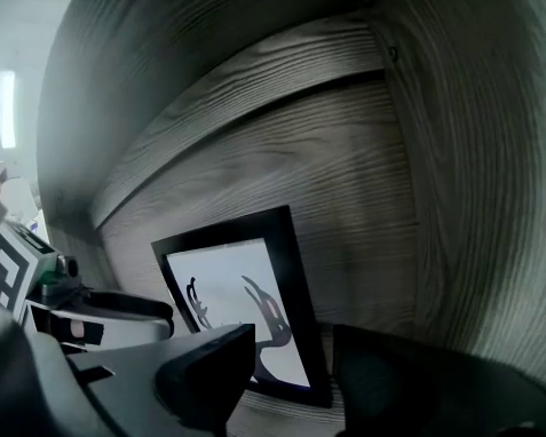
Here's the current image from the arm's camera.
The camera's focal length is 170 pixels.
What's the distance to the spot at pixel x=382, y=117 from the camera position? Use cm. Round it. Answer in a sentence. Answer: The camera's distance to the spot at pixel x=382, y=117 comes out to 10cm.
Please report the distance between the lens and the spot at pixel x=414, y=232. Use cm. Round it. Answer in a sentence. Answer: The camera sees the spot at pixel x=414, y=232 at a depth of 10cm.
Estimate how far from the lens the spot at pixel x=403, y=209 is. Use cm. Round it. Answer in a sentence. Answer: The distance from the camera to the spot at pixel x=403, y=209 is 10cm.
